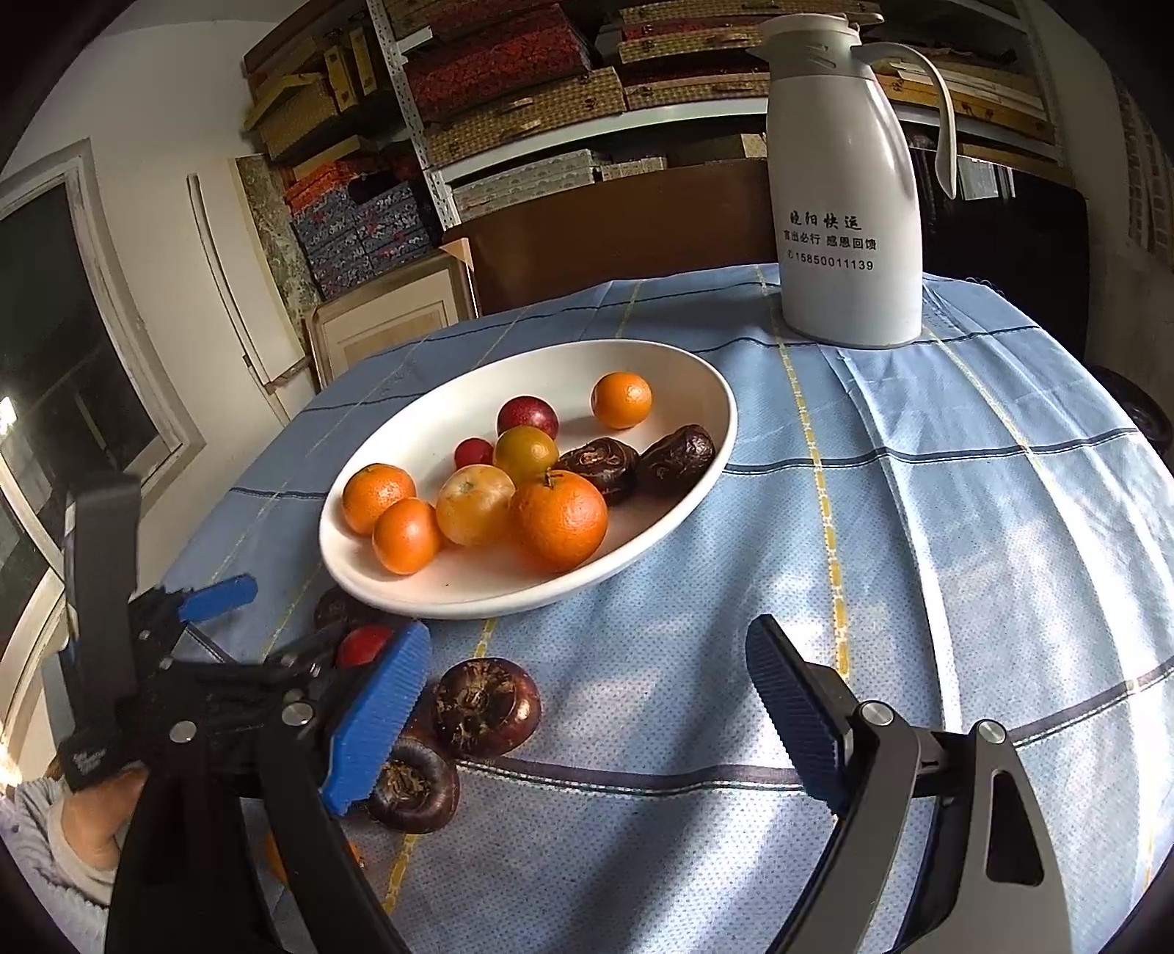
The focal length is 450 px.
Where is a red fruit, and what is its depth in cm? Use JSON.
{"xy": [519, 412], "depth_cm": 26.6}
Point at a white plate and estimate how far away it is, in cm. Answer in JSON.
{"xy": [462, 584], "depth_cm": 21.3}
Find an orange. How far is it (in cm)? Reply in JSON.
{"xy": [373, 488], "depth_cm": 23.8}
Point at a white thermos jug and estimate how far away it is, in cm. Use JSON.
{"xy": [837, 153], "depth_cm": 22.7}
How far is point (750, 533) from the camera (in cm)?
20.6
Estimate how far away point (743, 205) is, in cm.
88.9
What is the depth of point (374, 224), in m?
1.129
